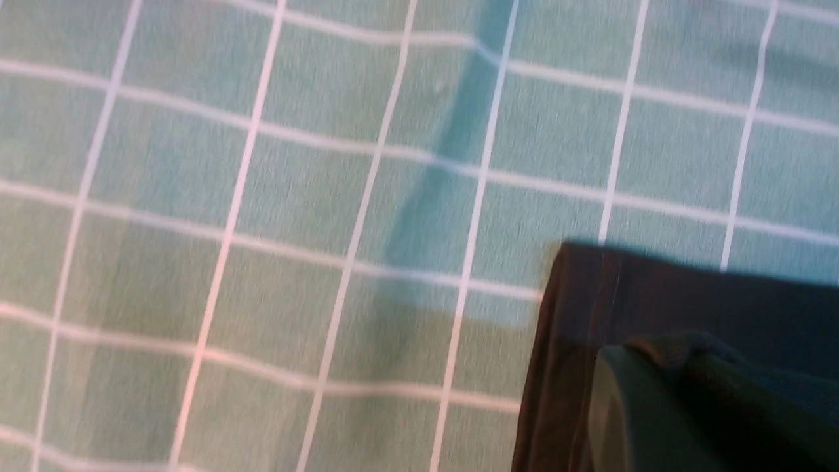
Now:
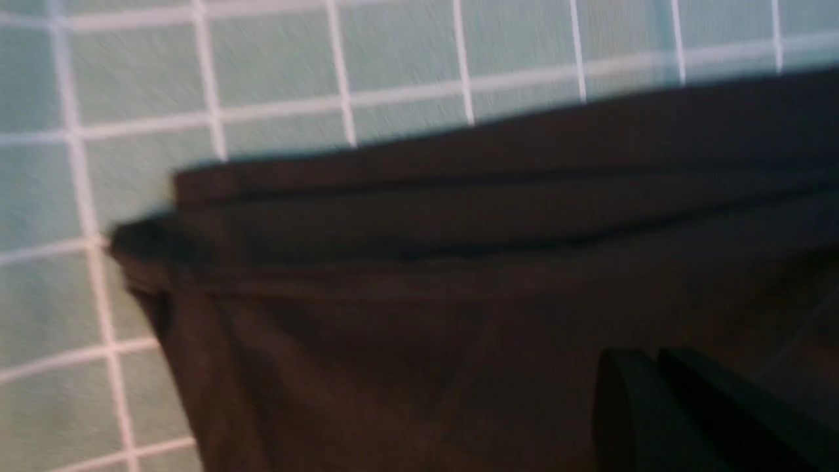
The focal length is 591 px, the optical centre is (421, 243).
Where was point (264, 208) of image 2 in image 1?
[629, 301]
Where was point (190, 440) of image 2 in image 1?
out of view
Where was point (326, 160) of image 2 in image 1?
[701, 275]
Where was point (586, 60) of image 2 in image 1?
out of view
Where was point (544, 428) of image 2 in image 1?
out of view
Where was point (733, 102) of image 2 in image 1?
out of view
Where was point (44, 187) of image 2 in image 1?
[438, 211]
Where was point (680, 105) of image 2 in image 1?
out of view
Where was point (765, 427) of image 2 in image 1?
on the gripper
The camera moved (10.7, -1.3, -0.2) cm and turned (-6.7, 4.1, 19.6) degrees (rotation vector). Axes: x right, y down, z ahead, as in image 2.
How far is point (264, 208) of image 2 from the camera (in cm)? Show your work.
In image 1: (629, 301)
Lens distortion: small
Corrected for the turn = (629, 301) rotated by (6.7, -4.1, -19.6) degrees = (579, 168)
Parallax in x = 579 - 264 = 315 px
Pixels from centre = 579 - 421 = 158 px
Depth = (focal length · move right - pixels from centre · move ahead) / parallax = (591 · 10.7 - 158 · (-0.2)) / 315 = (6323.7 - (-31.6)) / 315 = 6355.3 / 315 = 20.2 cm
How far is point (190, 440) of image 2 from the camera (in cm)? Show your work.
In image 1: out of view, so can't triangulate
Depth ≈ 20.6 cm
